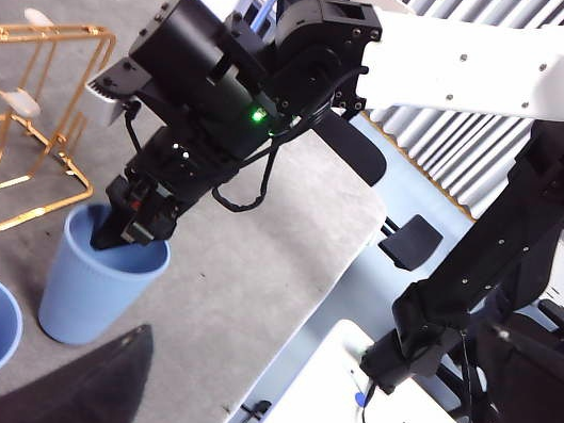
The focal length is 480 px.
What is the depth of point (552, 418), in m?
0.100
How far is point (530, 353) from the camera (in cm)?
10.9
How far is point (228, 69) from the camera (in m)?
0.315
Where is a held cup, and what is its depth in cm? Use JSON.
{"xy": [90, 292], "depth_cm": 36.8}
